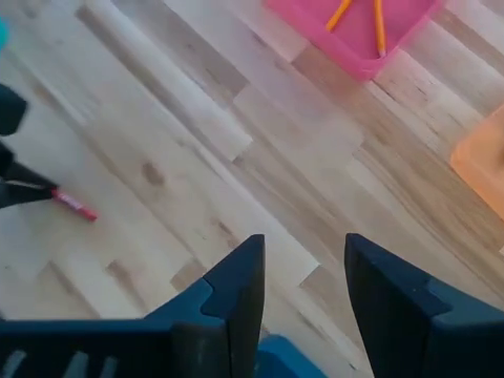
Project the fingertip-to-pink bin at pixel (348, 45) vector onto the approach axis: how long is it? 11.9 inches
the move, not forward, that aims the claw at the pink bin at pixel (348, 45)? Right 2.6 inches and up 2.9 inches
